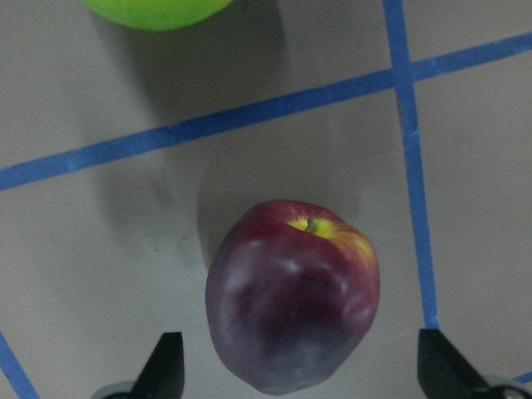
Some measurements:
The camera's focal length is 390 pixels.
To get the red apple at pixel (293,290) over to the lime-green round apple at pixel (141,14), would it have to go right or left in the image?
left

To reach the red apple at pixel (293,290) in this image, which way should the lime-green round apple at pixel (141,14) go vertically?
down

